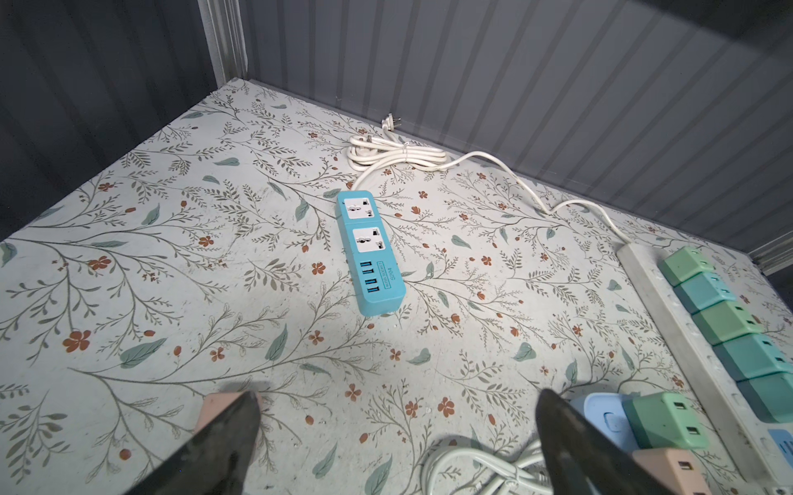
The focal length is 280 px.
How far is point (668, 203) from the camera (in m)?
0.595
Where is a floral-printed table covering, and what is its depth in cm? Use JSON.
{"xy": [174, 282], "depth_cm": 28.4}
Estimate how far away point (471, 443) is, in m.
0.263
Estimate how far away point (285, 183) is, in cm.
39.9
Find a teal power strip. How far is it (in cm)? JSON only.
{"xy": [378, 282], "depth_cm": 30.5}
